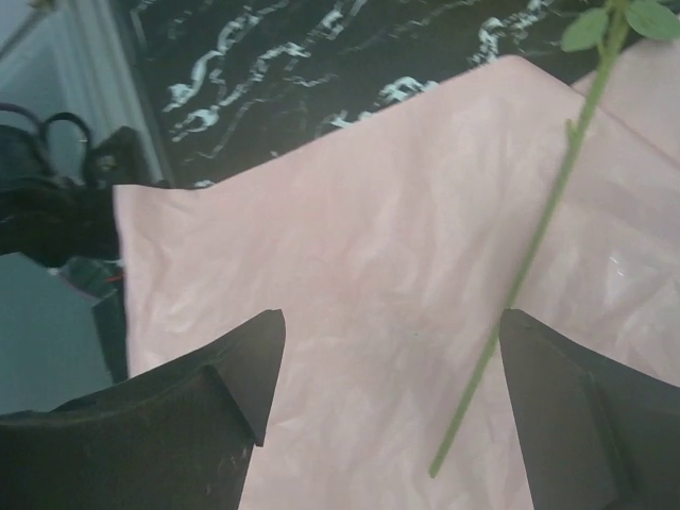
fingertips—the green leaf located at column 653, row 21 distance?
My estimate: 9.0 in.
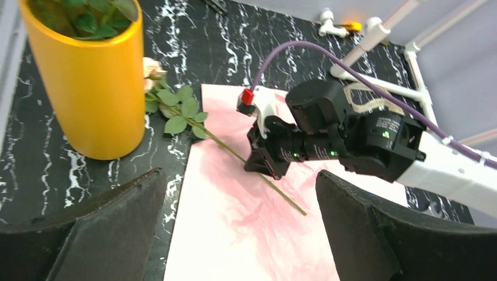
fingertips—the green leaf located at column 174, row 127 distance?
My estimate: 13.6 in.
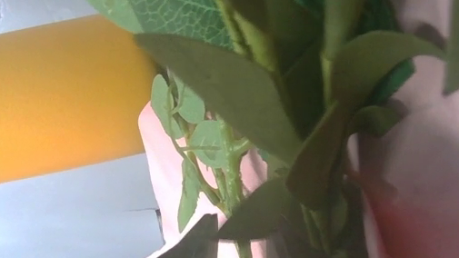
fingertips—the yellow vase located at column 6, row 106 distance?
My estimate: 8.3 in.
